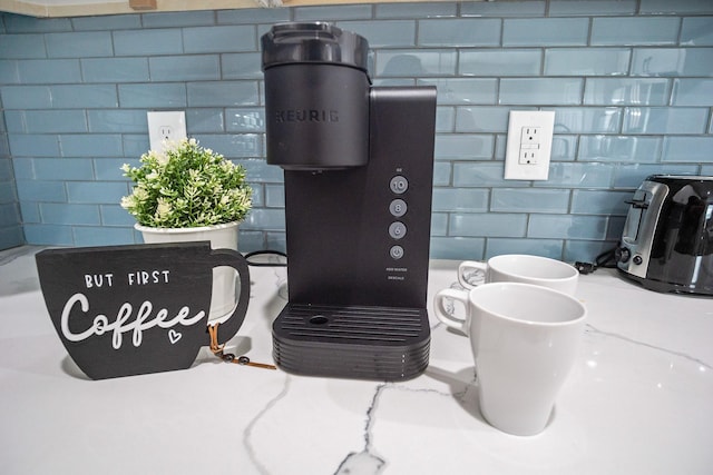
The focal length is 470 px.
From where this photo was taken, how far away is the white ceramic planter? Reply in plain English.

Looks like 0.490 m.

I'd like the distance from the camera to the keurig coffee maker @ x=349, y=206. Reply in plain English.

Approximately 0.475 m.

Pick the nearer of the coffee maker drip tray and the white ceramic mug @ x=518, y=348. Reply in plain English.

The white ceramic mug is closest.

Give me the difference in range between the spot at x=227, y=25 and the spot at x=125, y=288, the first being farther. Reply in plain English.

My estimate is 0.306 m.

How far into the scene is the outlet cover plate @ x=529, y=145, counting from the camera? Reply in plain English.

Looks like 0.693 m.

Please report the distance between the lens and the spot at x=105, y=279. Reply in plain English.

The spot at x=105, y=279 sits about 0.401 m away.

